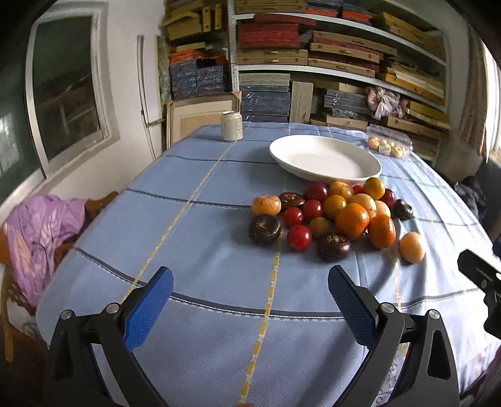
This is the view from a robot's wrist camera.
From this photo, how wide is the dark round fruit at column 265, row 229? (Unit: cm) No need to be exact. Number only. 4
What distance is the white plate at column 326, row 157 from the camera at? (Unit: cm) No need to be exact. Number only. 44
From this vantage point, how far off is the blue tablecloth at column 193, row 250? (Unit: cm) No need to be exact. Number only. 23
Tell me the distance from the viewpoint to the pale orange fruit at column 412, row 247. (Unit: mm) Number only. 186
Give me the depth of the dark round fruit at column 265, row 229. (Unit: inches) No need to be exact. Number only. 9
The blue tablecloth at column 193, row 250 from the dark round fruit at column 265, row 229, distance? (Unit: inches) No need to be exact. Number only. 4
